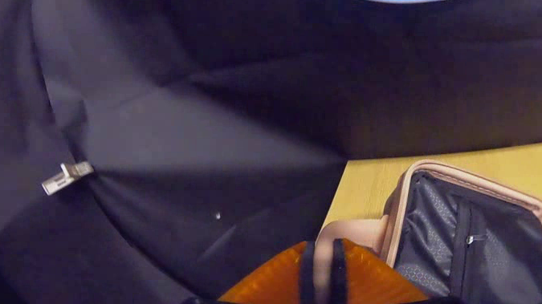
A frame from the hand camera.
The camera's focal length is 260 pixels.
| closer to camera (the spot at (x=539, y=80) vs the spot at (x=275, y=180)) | The spot at (x=539, y=80) |
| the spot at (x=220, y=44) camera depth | 34 centimeters |
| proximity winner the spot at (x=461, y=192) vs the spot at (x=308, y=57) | The spot at (x=461, y=192) |
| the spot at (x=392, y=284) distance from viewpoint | 9 centimeters |
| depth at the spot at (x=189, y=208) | 42 centimeters |
